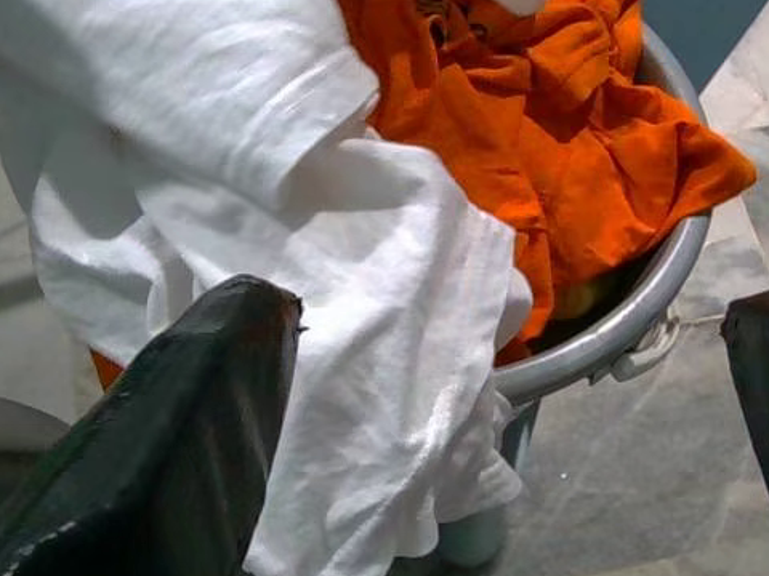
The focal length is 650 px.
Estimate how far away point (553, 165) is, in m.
0.323
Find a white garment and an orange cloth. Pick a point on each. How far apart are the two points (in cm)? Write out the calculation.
White garment: pixel (181, 93), depth ≈ 21.1 cm
Orange cloth: pixel (583, 157), depth ≈ 33.5 cm
Offset across the image ≈ 15.4 cm
Depth offset = 33.5 − 21.1 = 12.4 cm
Straight-line distance = √(offset across the image² + depth offset²) = √(15.4² + 12.4²) = 19.8 cm
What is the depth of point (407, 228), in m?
0.223
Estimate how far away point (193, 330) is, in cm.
7.8
